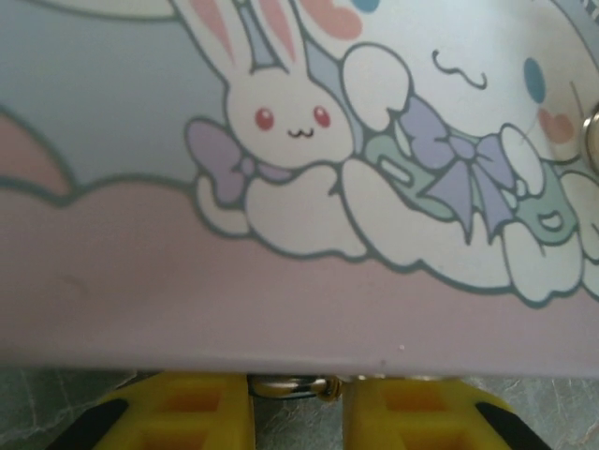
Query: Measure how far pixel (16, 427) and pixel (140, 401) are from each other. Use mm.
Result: Looks like 37 mm.
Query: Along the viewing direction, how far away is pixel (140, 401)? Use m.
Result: 0.06 m from the camera.
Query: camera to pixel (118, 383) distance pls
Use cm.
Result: Looks like 9 cm.
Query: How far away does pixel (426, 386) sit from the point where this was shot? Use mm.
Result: Approximately 70 mm.
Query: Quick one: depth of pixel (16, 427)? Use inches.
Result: I'd say 3 in.
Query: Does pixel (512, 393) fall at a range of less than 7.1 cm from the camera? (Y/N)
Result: N
